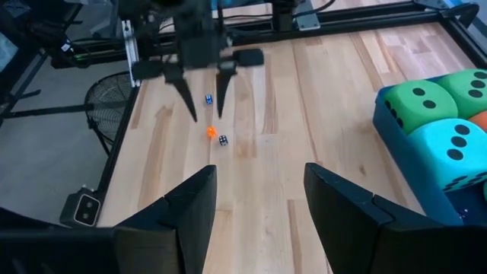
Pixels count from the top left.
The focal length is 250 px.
The forward offset of the blue tray at (x=462, y=202) from the gripper's fingertips along the gripper's axis is 0.20 m.
The up/down move of the end effector in its own frame that lines it up with the blue tray at (x=462, y=202) is 0.16 m down.
The horizontal offset in the image from the tool tip to the blue tray at (x=462, y=202) is 0.30 m to the right.
